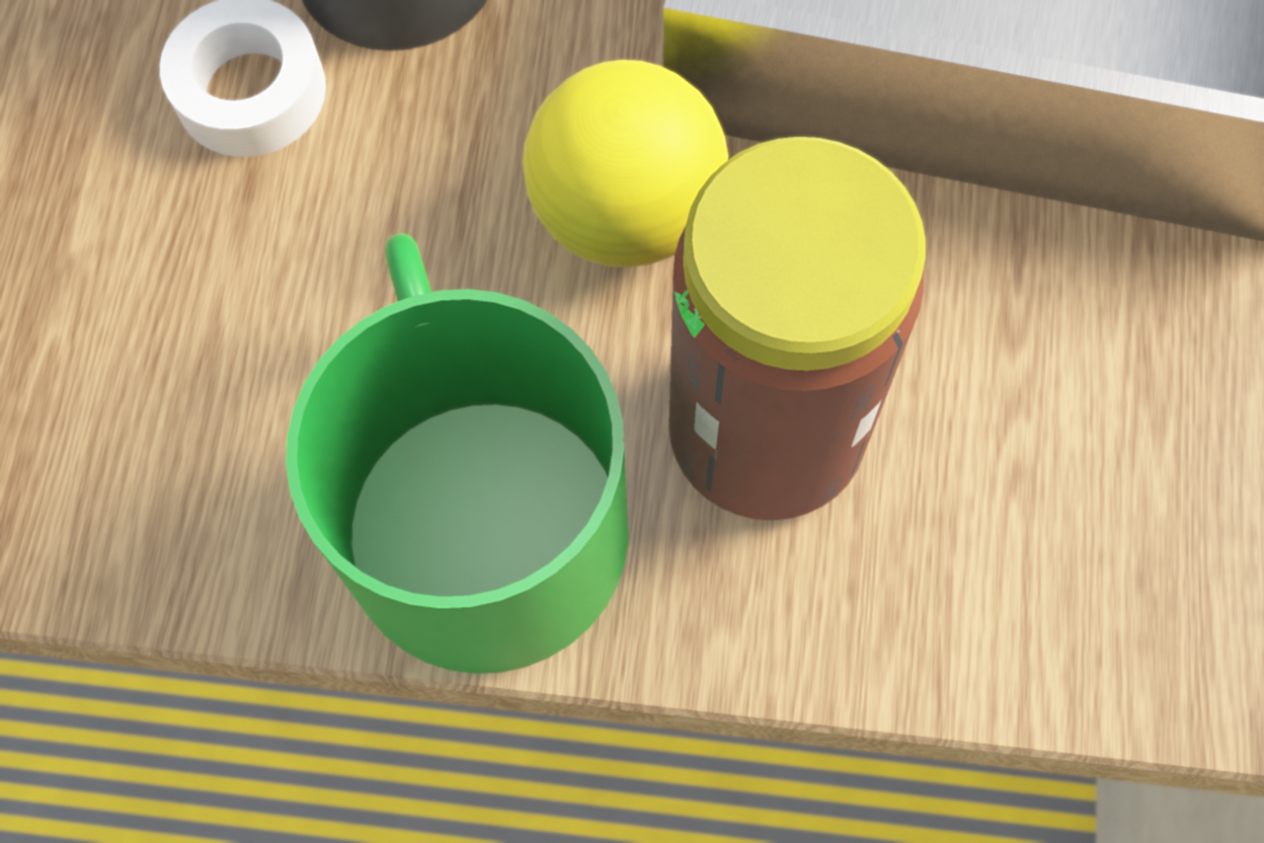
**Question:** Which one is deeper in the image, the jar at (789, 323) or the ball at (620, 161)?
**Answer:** ball

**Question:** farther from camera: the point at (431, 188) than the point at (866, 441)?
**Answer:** yes

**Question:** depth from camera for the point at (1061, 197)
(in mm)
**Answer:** 539

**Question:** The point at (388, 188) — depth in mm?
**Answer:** 546

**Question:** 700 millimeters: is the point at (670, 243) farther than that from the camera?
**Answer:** no

